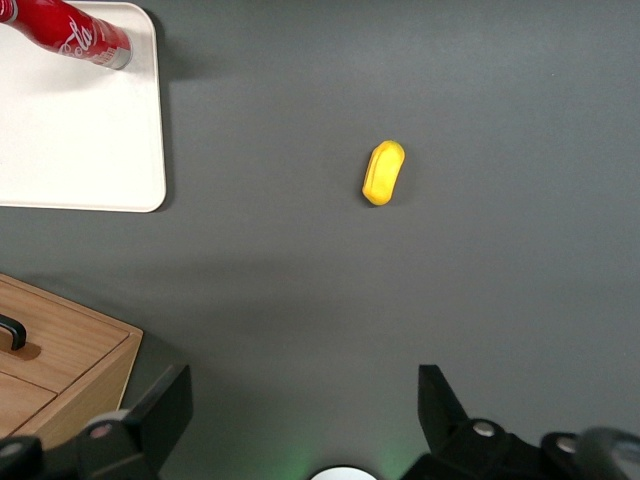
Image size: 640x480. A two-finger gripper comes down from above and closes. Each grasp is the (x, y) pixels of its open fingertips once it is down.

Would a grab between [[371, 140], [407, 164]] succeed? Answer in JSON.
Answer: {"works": true}

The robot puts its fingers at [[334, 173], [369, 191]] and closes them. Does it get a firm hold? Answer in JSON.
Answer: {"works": false, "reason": "finger_hits_object"}

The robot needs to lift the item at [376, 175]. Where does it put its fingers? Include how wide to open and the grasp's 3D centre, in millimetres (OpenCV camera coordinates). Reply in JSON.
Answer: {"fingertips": [[360, 165], [401, 178]], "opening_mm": 57, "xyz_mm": [74, -90, 506]}

